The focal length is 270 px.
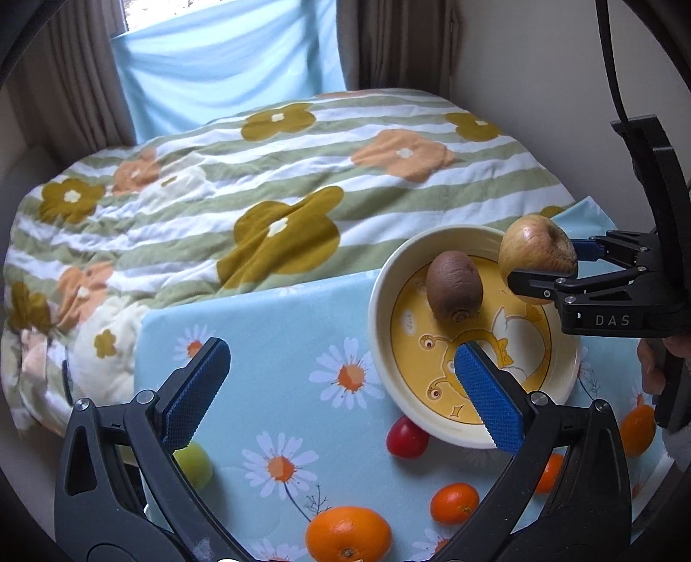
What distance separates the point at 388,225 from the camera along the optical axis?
1.745 ft

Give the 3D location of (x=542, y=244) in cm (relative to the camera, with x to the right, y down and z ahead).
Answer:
(14.1, -1.4, 15.0)

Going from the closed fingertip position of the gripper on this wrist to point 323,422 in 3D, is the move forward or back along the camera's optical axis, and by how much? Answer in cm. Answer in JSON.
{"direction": "forward", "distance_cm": 4.8}

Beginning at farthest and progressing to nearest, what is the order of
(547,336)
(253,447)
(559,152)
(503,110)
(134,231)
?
(503,110) > (559,152) > (134,231) > (547,336) > (253,447)

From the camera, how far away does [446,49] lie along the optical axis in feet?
3.004

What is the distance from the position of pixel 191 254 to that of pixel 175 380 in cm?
53.5

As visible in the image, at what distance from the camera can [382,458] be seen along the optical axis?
159 mm

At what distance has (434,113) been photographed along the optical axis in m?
0.860

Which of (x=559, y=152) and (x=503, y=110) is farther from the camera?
(x=503, y=110)

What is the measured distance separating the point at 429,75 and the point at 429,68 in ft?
0.120

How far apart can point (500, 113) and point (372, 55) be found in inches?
26.09

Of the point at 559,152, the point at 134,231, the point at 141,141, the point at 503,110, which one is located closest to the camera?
the point at 134,231

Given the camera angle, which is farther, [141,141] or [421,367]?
[141,141]

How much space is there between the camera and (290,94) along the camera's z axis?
3.790ft

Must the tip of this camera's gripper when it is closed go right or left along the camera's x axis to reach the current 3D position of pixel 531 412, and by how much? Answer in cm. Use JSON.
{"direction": "right", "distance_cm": 5.8}

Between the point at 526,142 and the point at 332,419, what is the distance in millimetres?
1153

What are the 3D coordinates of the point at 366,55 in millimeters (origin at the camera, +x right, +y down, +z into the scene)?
(110, -1018, 1007)

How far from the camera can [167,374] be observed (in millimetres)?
197

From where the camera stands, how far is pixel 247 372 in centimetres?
20.2

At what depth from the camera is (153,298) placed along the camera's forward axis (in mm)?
471

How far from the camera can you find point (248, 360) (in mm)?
209

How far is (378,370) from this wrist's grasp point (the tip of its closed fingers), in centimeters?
5.8

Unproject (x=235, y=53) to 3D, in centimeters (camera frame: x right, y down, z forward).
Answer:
(-51.6, -100.1, 89.1)

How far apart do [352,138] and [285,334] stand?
2.245 ft

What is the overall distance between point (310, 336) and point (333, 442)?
3.67 inches

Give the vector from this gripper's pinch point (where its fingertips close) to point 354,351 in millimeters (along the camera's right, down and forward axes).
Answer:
(9, 37, 82)
